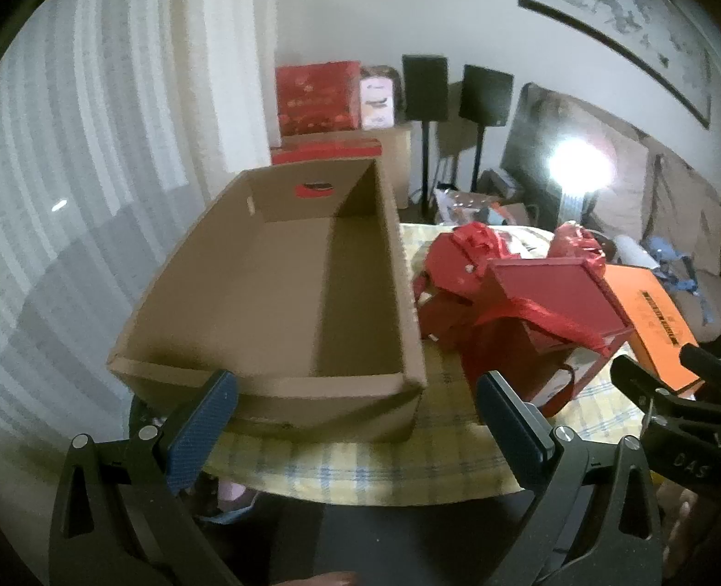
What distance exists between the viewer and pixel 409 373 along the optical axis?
0.147m

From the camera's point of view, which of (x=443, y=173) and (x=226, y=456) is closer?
(x=226, y=456)

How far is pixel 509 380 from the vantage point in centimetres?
18.1

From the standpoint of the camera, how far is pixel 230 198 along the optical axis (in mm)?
360

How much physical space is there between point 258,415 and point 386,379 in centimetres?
9.0

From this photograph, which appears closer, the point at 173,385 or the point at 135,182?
the point at 173,385

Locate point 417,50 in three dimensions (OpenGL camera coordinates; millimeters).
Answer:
(213, 890, -744)

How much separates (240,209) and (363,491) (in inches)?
15.70

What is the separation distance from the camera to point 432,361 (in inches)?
10.89

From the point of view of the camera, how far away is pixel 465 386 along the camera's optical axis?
252mm

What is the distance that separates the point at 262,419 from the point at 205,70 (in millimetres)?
449

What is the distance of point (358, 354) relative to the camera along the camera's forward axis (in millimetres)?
284

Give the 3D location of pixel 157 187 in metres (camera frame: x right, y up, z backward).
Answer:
(-0.309, 0.161, -0.330)

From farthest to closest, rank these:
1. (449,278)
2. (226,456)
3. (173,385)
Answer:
(449,278) > (226,456) > (173,385)

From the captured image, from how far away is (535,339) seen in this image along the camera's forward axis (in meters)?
0.157

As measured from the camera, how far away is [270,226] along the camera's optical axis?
1.543ft

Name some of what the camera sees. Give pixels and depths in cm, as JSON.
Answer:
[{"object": "checked tablecloth", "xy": [359, 464], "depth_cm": 20.3}]

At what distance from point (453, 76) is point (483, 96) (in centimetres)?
19.0
